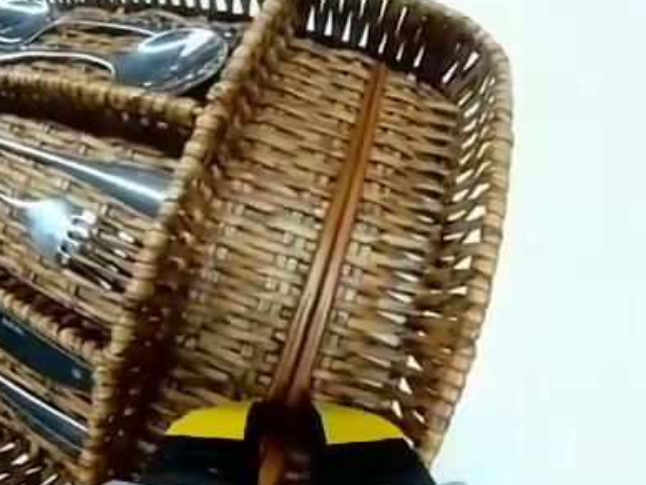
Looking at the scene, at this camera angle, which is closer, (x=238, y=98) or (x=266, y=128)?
(x=238, y=98)

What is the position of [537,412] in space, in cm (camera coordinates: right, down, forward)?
(11.9, 8.8, 14.8)

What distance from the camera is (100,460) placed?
7.8 centimetres

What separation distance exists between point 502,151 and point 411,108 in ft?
0.203

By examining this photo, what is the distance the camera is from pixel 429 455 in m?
0.083

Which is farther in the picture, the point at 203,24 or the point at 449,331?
the point at 203,24

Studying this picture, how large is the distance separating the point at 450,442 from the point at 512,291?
77 mm

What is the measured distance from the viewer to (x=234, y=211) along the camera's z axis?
0.133m

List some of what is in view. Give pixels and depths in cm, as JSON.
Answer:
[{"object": "thin brown stick", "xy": [327, 259], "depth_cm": 13.5}]

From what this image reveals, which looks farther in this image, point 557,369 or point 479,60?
point 557,369

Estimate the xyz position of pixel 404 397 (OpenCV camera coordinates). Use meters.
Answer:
(0.031, 0.055, 0.117)

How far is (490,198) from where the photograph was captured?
101 mm

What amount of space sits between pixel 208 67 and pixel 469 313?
12.4cm

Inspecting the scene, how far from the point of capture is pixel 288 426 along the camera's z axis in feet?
0.385

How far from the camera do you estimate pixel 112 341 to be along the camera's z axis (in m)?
0.081

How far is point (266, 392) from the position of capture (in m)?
0.124

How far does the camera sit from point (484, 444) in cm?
13.9

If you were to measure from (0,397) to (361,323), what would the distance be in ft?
0.572
